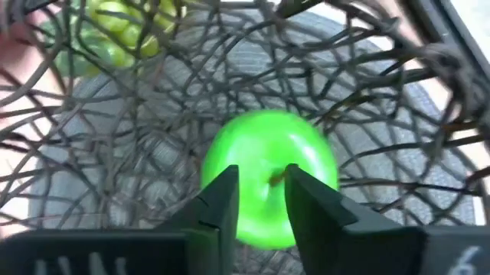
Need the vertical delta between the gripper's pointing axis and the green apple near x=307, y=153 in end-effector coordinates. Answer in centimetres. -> up: 0.1 centimeters
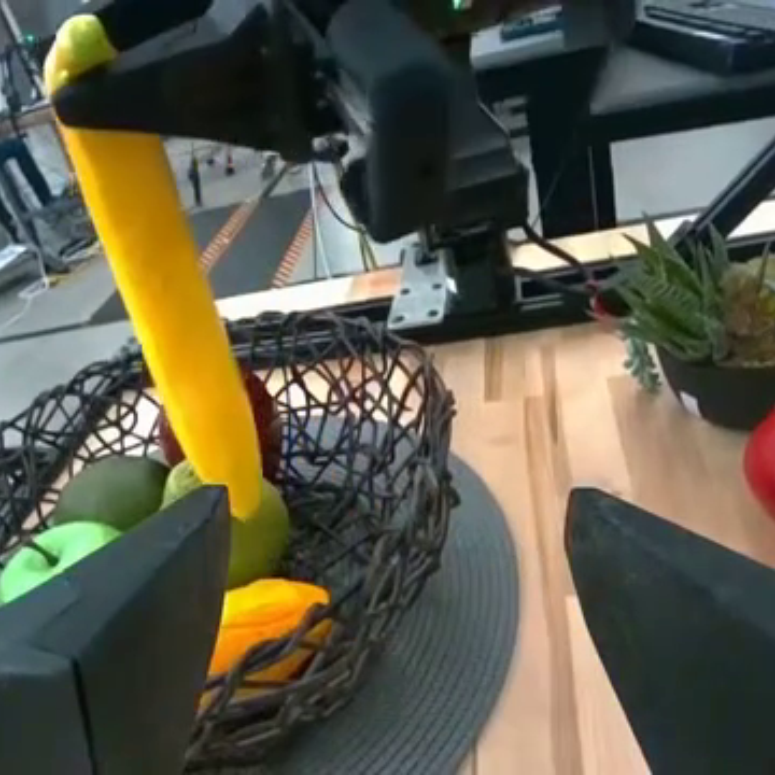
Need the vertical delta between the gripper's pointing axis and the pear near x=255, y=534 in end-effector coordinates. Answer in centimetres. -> down: 13.8 centimeters
